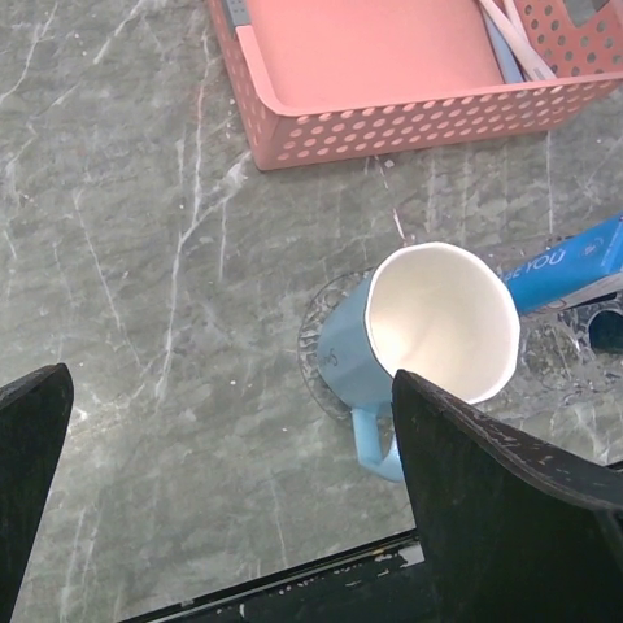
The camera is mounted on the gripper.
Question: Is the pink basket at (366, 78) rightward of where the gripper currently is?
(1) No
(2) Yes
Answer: (2)

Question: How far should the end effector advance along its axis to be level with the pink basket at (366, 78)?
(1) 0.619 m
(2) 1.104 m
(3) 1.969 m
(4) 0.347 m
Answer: (4)

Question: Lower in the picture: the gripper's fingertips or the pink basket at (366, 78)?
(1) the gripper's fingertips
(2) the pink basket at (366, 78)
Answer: (1)

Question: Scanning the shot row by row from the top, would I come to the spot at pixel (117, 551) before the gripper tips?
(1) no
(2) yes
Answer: (1)

